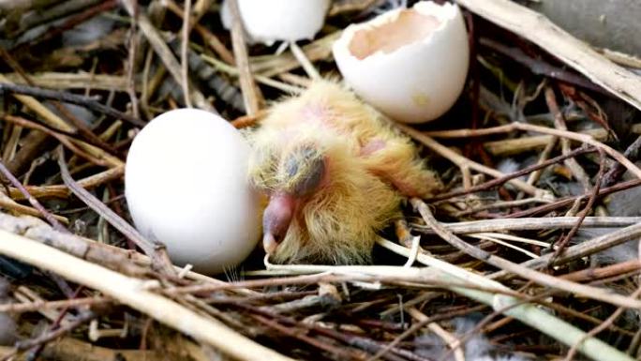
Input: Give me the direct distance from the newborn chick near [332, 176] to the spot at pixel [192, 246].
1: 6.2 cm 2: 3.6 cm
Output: 2
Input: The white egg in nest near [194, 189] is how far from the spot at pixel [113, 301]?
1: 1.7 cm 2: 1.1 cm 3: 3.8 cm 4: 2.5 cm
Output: 3
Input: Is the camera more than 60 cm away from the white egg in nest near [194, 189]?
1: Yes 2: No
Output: 2
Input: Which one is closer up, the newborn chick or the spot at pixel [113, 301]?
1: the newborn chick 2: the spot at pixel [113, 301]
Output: 2
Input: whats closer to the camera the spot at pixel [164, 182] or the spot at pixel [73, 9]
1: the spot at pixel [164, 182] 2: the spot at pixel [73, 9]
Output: 1
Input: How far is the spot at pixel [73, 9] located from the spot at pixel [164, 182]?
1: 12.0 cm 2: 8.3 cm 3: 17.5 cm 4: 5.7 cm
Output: 2
